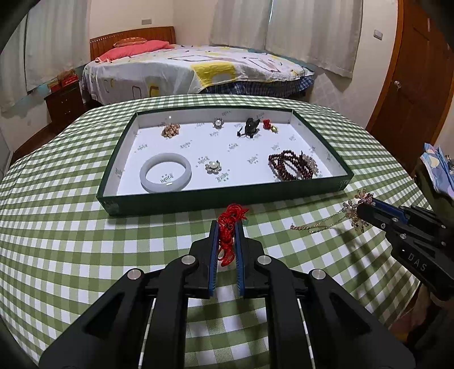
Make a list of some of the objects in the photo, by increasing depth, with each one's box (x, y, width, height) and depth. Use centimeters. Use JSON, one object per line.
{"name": "white jade bangle", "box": [140, 153, 52, 40], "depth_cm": 20.7}
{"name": "green and white tray", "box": [97, 106, 256, 110], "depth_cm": 24.3}
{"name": "dark red bead bracelet", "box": [269, 150, 44, 31], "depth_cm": 26.2}
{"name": "black hair clip", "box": [237, 118, 23, 20], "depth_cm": 30.6}
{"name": "bed", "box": [83, 27, 231, 78], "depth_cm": 49.8}
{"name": "red pillow", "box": [95, 40, 79, 22], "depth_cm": 122.4}

